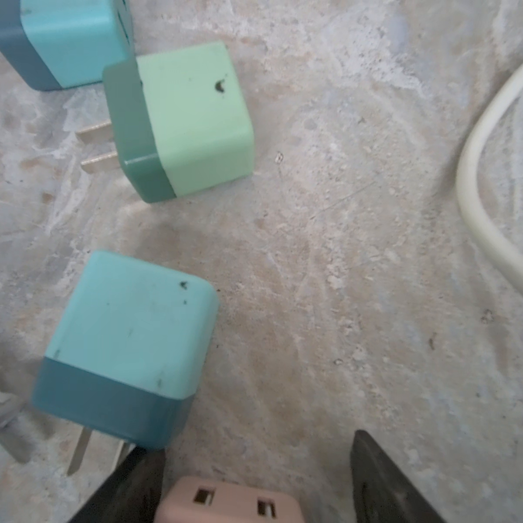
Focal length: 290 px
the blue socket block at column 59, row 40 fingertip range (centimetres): 15.2
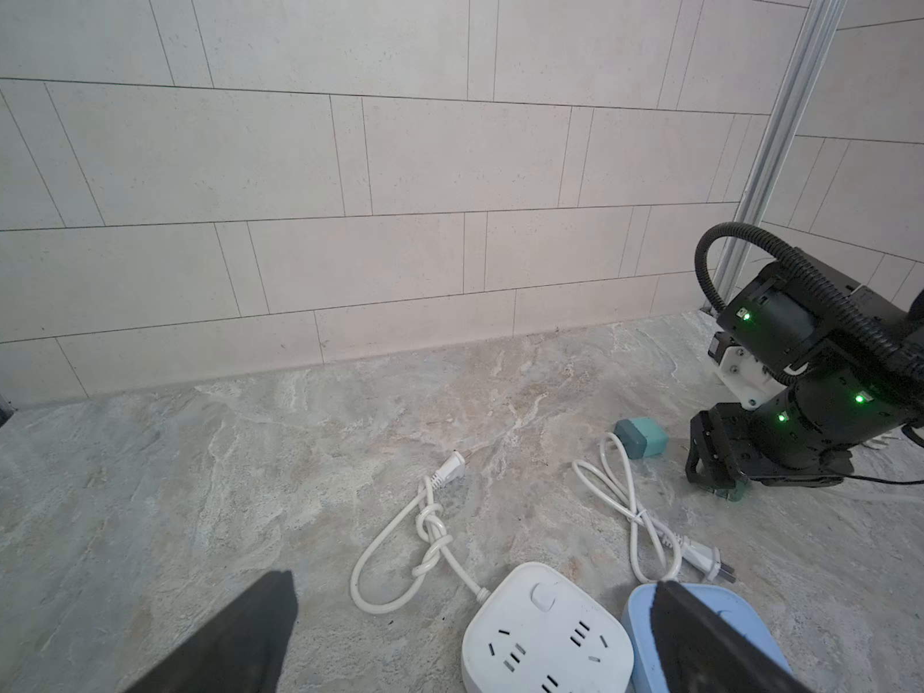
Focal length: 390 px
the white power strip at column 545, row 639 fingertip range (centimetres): 21.3
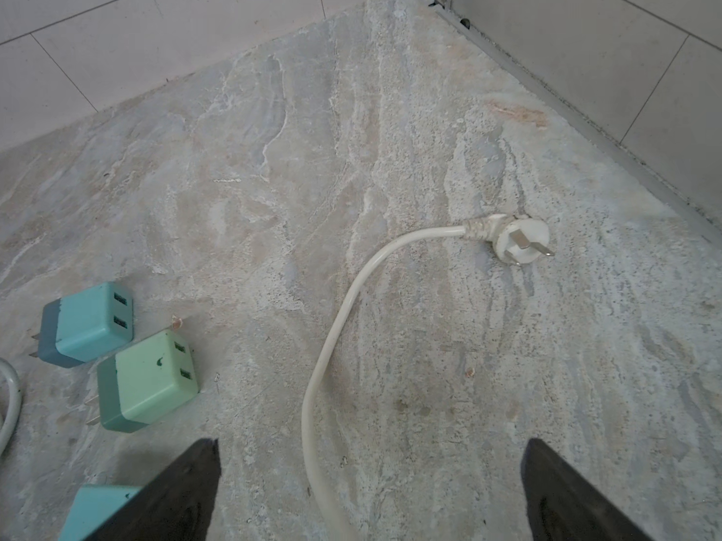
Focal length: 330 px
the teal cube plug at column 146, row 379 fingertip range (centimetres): 15.7
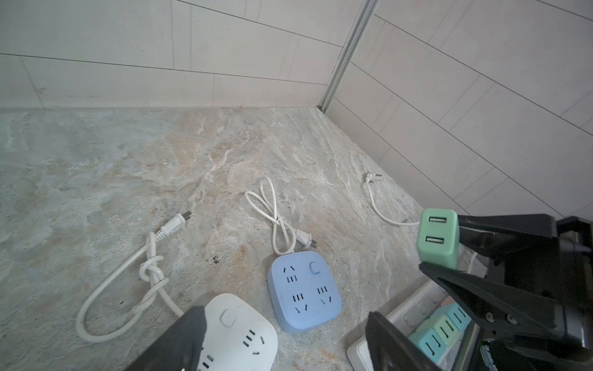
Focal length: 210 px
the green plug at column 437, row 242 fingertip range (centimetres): 14.9
